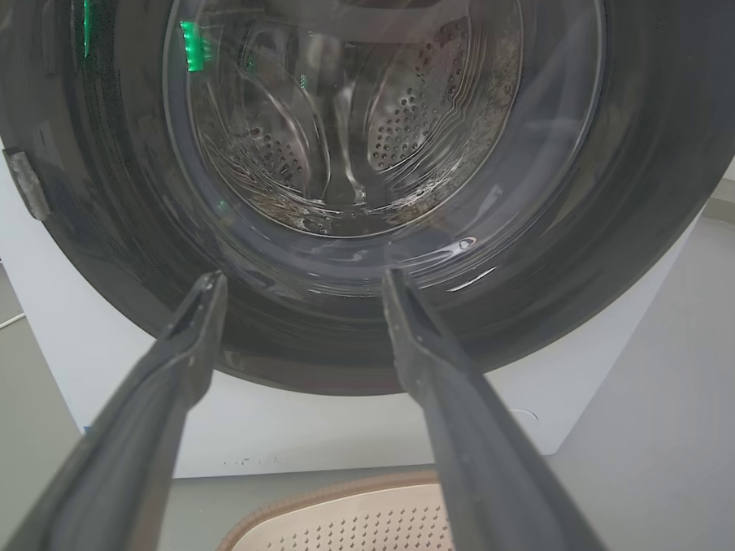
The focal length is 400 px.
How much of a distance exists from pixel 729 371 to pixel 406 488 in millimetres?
761

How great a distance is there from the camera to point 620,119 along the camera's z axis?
297mm

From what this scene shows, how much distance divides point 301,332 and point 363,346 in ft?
0.190

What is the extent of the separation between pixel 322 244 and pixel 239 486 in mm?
366

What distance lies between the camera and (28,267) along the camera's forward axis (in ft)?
0.969

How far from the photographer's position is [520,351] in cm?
38.3

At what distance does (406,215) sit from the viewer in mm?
395

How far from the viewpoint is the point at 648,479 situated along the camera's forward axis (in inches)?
24.53

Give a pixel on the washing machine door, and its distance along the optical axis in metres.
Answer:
(650, 180), 0.314 metres

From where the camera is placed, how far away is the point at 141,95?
0.795ft

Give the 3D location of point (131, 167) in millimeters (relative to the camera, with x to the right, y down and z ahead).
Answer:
(-164, -76, 257)

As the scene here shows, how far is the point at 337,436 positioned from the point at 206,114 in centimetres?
38.6

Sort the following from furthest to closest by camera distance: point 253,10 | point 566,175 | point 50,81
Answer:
point 566,175
point 253,10
point 50,81

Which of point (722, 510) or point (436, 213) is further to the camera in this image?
point (722, 510)

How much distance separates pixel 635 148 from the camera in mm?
305

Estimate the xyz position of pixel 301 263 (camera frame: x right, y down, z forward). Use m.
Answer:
(-0.062, -0.011, 0.365)

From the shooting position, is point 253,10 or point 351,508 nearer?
point 253,10

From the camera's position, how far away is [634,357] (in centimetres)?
83.3
